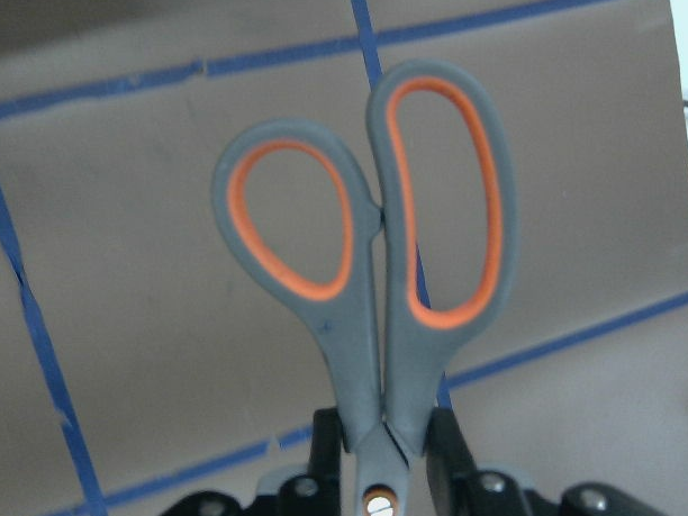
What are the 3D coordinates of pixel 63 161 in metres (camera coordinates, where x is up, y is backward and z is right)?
(0.057, -0.305, -0.164)

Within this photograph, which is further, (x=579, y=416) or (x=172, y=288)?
(x=579, y=416)

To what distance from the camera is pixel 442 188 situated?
1.181 feet

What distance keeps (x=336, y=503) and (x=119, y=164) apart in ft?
0.86

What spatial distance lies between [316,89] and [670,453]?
0.40 meters

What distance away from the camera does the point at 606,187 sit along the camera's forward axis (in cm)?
38.9

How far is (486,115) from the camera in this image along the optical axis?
5.53 inches

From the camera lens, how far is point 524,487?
122mm

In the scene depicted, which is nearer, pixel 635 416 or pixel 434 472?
pixel 434 472

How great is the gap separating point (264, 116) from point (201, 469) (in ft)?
0.76

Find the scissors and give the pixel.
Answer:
(377,265)

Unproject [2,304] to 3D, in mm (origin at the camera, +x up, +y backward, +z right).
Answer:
(-27, -305, -199)

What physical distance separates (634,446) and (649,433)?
0.02 metres

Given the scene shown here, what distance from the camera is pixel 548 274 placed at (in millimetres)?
386

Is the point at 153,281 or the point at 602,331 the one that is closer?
the point at 153,281

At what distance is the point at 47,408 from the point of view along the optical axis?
316 millimetres

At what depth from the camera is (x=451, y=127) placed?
14.04 inches

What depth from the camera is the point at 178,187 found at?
1.052 feet
